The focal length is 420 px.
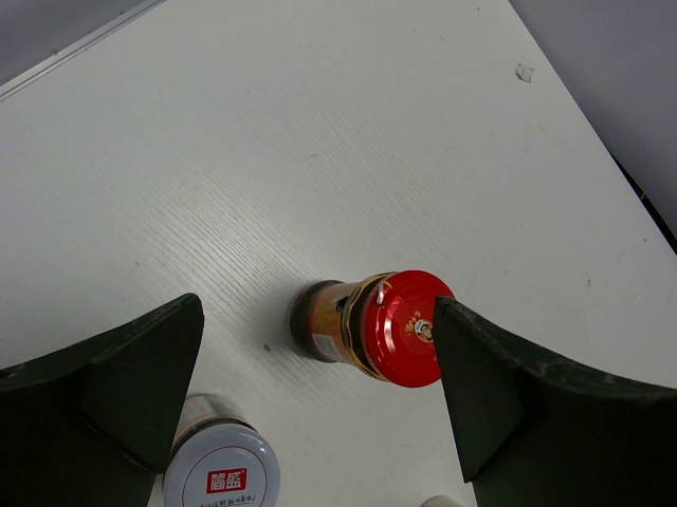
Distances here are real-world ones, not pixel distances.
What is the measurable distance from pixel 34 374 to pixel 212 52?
326mm

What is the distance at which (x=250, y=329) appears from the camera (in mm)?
327

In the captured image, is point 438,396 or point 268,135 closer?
point 268,135

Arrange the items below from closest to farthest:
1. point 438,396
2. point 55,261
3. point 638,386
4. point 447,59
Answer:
point 638,386
point 55,261
point 438,396
point 447,59

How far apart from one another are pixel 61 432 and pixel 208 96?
309mm

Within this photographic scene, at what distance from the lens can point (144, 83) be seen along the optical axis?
12.30 inches

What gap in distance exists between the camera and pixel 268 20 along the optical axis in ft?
1.183

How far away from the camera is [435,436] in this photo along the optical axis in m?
0.389

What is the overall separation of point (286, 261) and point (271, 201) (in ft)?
0.169

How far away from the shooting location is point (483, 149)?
1.486ft

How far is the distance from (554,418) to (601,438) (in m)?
0.011

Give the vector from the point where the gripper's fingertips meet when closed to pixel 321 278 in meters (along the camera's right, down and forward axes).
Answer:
(-0.003, 0.001, 0.207)

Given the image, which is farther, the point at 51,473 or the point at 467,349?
the point at 467,349

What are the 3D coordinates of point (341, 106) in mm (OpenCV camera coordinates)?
(10, -140, 383)

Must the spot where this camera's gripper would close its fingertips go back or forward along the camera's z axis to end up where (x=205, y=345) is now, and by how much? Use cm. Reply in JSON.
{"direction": "forward", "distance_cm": 16.2}

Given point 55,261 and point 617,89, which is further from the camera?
point 617,89

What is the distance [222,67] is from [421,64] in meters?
0.208

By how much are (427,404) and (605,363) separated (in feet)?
0.887

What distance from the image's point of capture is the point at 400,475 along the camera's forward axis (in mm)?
369

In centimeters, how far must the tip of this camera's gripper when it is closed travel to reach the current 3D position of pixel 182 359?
4.8

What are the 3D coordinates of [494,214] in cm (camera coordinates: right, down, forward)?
(17.8, -4.6, 44.9)

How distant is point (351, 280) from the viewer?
1.208ft

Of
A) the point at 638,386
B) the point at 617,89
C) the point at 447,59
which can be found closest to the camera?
the point at 638,386

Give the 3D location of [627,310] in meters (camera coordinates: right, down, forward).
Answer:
(0.385, 0.068, 0.532)

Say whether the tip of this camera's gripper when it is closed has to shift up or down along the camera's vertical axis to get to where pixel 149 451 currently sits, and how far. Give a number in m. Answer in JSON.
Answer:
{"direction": "down", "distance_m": 0.034}

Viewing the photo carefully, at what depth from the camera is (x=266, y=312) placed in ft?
1.094

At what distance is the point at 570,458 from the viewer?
64mm
